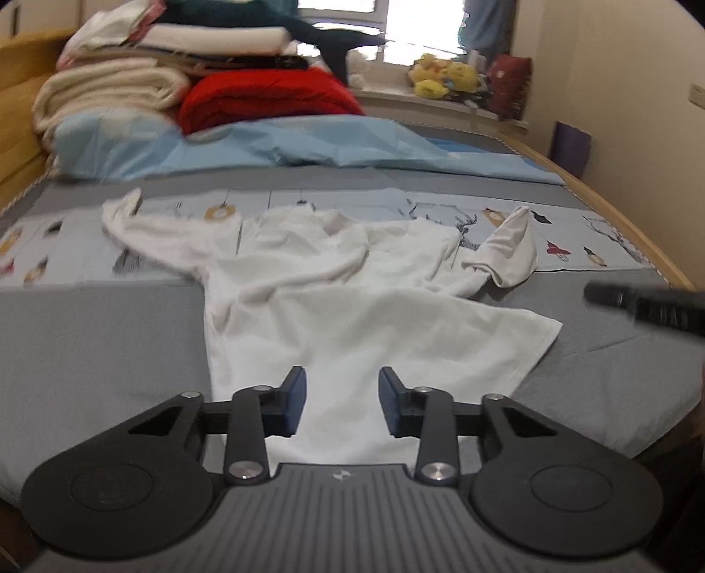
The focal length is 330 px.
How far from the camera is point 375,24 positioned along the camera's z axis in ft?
5.473

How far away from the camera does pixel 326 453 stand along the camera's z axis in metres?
0.239

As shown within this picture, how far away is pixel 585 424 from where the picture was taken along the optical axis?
0.257m

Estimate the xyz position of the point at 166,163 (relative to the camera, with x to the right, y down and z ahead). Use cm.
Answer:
(-43.9, -32.4, 67.7)

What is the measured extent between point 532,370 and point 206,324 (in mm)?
350

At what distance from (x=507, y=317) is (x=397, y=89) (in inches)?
52.76

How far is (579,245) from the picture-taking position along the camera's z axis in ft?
1.618

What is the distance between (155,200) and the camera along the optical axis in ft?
1.789

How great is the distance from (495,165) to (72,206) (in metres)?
1.040

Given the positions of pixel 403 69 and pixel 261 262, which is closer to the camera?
pixel 261 262

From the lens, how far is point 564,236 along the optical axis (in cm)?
51.0

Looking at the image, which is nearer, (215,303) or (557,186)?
(215,303)

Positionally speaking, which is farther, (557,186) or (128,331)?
(557,186)

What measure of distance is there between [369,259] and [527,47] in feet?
5.440

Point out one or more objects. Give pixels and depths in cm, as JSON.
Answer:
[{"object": "light blue sheet", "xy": [281, 146], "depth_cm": 71.6}, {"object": "white T-shirt", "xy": [334, 299], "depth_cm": 33.4}]

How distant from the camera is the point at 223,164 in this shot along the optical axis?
2.134ft

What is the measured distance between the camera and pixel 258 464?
0.202ft

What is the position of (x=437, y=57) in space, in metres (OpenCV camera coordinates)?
(0.433, -1.102, 1.190)
